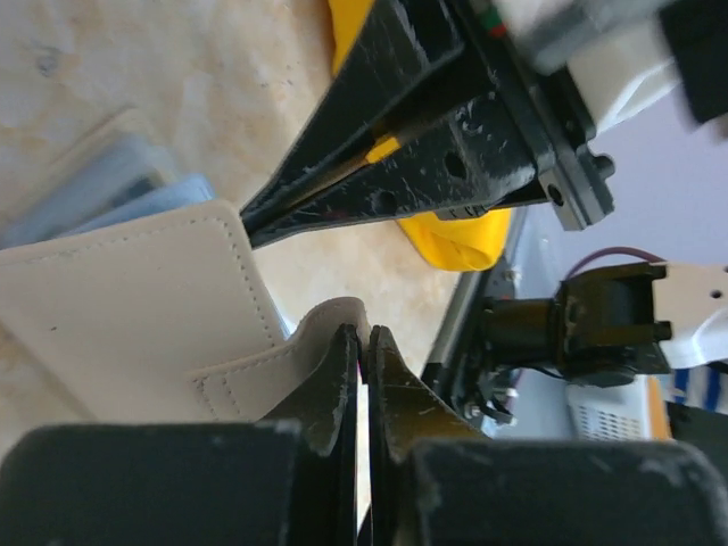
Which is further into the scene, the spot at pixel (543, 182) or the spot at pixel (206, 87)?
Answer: the spot at pixel (206, 87)
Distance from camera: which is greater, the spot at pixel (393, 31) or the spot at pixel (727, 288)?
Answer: the spot at pixel (727, 288)
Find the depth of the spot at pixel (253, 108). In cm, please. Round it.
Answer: around 23 cm
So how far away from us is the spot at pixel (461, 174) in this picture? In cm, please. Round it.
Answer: around 11 cm
